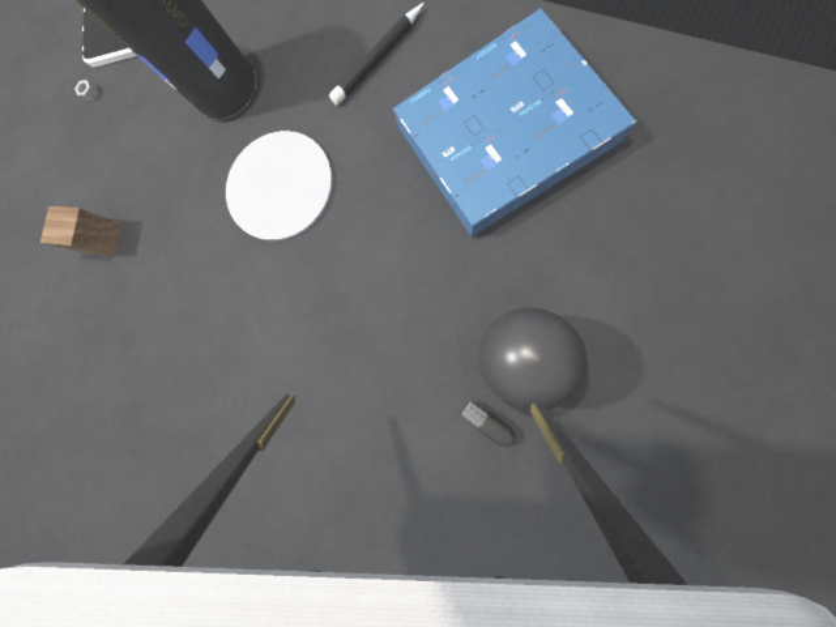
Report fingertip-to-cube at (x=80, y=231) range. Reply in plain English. It measures 34.3 centimetres.
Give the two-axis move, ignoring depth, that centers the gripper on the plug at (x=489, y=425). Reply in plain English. 5.3 centimetres right and 6.1 centimetres down to line up with the plug at (x=489, y=425).
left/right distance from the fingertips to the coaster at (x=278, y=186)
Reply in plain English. 12.5 centimetres left or so.
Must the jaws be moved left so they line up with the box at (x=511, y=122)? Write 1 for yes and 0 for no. 0
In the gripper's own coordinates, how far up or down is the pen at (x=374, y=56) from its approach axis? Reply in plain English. Shift 21.4 centimetres up to line up.
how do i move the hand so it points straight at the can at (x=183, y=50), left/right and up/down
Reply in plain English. The offset is 17.5 centimetres left and 20.0 centimetres up.
